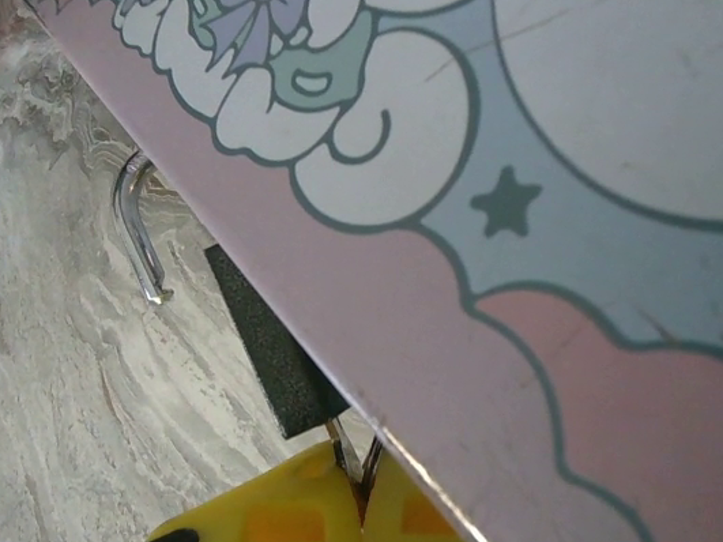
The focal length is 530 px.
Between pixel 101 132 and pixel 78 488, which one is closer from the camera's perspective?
pixel 78 488

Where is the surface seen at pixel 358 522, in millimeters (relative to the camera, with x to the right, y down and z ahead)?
(0, 31, 65)

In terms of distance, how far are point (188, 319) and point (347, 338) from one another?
0.132 metres

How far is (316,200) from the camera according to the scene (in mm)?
61

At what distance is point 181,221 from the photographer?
18.8 centimetres

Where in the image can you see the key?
(351, 448)

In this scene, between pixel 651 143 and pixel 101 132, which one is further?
pixel 101 132

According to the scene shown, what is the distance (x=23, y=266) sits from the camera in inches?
9.76

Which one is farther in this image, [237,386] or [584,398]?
[237,386]

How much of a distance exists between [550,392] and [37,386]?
23.3 cm

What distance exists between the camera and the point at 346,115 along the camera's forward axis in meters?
0.061

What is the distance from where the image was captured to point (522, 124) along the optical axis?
51mm

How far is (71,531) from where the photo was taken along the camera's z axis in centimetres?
18.6

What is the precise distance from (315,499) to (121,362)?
5.62 inches

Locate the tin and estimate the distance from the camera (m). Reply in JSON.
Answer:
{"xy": [573, 146], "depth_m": 0.048}

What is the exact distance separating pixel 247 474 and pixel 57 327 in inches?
4.86

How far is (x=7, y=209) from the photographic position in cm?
27.1

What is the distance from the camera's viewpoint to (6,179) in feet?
0.918

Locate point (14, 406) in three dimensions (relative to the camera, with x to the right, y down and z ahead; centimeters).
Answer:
(-14.9, 5.8, 22.6)

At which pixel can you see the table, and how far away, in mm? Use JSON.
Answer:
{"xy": [15, 391], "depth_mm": 228}
